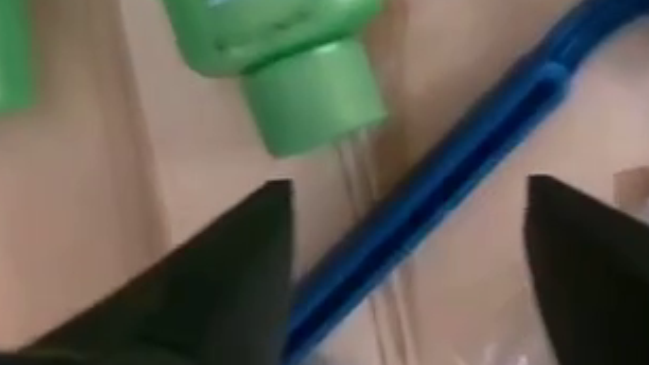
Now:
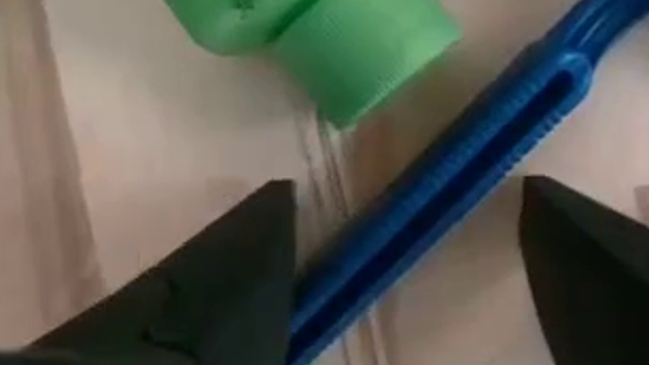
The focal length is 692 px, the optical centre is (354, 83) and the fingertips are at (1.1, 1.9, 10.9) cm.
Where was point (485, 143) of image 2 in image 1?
[484, 138]
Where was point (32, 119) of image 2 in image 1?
[116, 121]
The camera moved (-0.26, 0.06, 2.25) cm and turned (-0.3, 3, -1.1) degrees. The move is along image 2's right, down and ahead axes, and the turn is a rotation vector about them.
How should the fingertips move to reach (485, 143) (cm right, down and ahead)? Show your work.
Match in image 1: (484, 138)
Lens distortion: small
Without the rotation = (484, 138) rotated by (0.3, -3, 1.1) degrees = (446, 136)
Parallax in x = 446 - 485 = -39 px
Pixels from centre = 446 - 354 = 92 px
Depth = (focal length × move right - pixels from centre × move ahead) / parallax = (692 × (-0.26) - 92 × 2.25) / (-39) = (-179.92 - 207) / (-39) = -386.92 / (-39) = 9.9 cm
Right of the camera = (x - centre x) × depth / focal length = (485 - 354) × 9.9 / 692 = 1.9 cm
Down from the camera = (y - centre y) × depth / focal length = (143 - 83) × 9.9 / 692 = 0.9 cm
Offset = (right, down, depth) - fingertips = (1.9, 0.9, 9.9) - (1.1, 1.9, 10.9) = (0.8, -1.0, -1.0) cm
Between the fingers? maybe
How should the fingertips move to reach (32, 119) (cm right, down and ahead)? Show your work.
Match in image 1: (116, 121)
Lens distortion: small
Without the rotation = (116, 121) rotated by (0.3, -3, 1.1) degrees = (74, 113)
Parallax in x = 74 - 32 = 42 px
Pixels from centre = 74 - 354 = -280 px
Depth = (focal length × move right - pixels from centre × move ahead) / parallax = (692 × (-0.26) - (-280) × 2.25) / 42 = (-179.92 - (-630)) / 42 = 450.08 / 42 = 10.7 cm
Right of the camera = (x - centre x) × depth / focal length = (32 - 354) × 10.7 / 692 = -5.0 cm
Down from the camera = (y - centre y) × depth / focal length = (119 - 83) × 10.7 / 692 = 0.6 cm
Offset = (right, down, depth) - fingertips = (-5.0, 0.6, 10.7) - (1.1, 1.9, 10.9) = (-6.1, -1.3, -0.2) cm
Between the fingers? no
